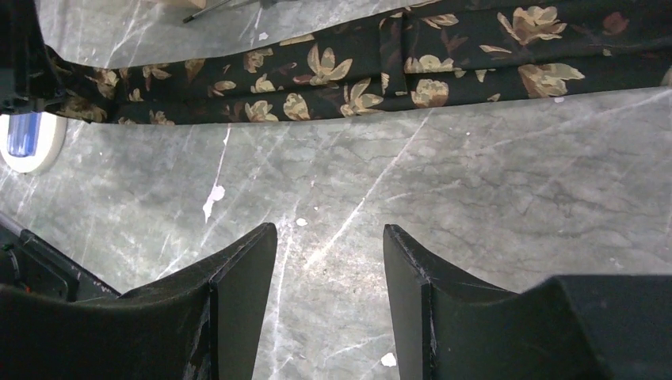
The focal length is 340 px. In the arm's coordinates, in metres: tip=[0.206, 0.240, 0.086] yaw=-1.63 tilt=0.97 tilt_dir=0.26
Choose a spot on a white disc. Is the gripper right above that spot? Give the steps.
White disc: at (31, 164)
Spot straight below the gripper: (385, 221)
Gap right in the image: about -0.388 m
Gap up in the image: about 0.052 m
Image right, in the arm's axes = (cos(yaw), sin(yaw)) = (cos(-1.63), sin(-1.63)) = (-0.059, -0.998)
Image up, in the arm's axes = (-sin(yaw), cos(yaw)) = (0.998, -0.059)
Move = gap right * image right + gap up * image up = -0.388 * (-0.059, -0.998) + 0.052 * (0.998, -0.059) = (0.075, 0.384) m
Goal = tip + move = (0.206, 0.240) + (0.075, 0.384) = (0.281, 0.624) m
Distance to move = sqrt(0.075^2 + 0.384^2) = 0.391 m
Lined up (within 0.02 m)? 0.391 >= 0.02, so no
